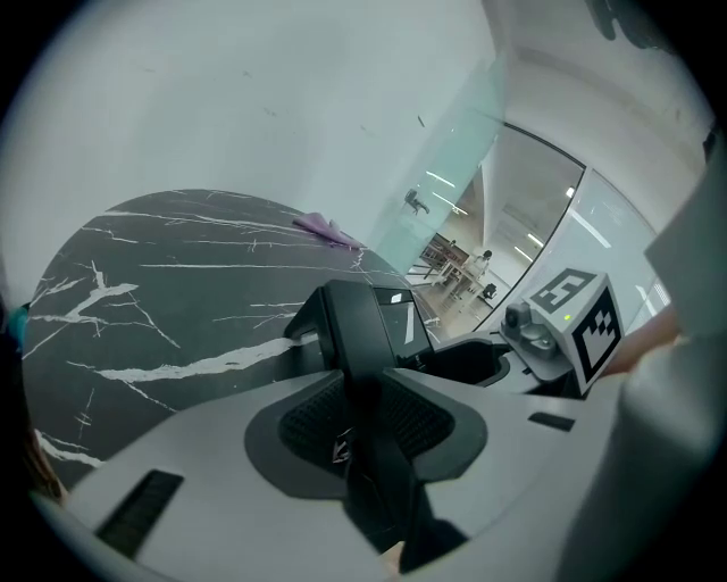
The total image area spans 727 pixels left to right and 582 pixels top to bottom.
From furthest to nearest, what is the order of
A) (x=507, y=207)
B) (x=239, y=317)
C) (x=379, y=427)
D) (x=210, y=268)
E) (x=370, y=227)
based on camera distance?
(x=507, y=207)
(x=370, y=227)
(x=210, y=268)
(x=239, y=317)
(x=379, y=427)

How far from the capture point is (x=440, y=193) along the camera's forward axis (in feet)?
3.845

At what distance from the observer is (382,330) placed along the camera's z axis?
0.120 m

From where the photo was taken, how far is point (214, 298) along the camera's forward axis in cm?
16.1

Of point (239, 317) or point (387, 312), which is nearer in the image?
point (387, 312)

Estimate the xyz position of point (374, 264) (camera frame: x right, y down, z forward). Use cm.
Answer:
(4.0, -7.6, 54.9)

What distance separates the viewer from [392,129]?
0.634m

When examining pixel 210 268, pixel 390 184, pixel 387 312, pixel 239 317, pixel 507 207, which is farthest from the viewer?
pixel 507 207

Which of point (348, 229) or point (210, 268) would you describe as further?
point (348, 229)

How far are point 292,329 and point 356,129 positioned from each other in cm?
79.5

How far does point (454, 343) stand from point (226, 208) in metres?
0.531

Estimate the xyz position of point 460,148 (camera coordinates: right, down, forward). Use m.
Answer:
(0.723, -1.024, 0.948)

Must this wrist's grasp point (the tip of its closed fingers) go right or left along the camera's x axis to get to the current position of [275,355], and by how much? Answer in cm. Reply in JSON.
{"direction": "left", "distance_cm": 9.5}

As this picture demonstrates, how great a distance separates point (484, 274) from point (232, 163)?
460.8 centimetres

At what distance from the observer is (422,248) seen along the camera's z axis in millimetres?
1547

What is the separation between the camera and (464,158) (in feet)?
3.393

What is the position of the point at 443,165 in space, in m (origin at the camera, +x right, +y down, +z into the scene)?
(0.578, -0.869, 0.998)

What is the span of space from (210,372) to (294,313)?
12.1 cm

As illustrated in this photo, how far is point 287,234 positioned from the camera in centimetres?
39.8

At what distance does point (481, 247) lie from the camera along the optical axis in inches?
142.31

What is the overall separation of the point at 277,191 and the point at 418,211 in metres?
0.739

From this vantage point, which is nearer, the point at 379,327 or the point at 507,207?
the point at 379,327

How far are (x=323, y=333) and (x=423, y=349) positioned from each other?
96 millimetres

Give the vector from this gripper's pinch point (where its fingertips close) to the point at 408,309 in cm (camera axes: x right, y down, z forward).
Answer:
(3.4, -3.3, 4.1)

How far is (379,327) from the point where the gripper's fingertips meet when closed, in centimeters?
2.7

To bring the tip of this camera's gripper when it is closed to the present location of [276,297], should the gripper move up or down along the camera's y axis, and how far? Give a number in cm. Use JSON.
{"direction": "up", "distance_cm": 4.0}

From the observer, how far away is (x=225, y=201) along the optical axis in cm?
35.9
